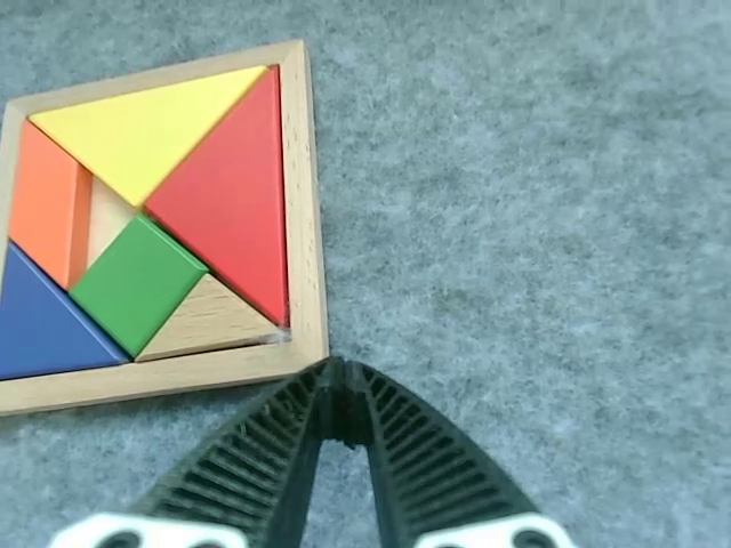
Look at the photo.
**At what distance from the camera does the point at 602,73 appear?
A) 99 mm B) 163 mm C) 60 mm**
B

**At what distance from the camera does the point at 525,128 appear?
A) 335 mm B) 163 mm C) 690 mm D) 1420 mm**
B

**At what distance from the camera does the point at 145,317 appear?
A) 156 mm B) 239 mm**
A

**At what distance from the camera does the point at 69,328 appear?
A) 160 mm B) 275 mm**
A

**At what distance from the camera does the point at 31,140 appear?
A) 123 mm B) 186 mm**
B

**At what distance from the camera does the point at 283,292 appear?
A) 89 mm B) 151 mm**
B

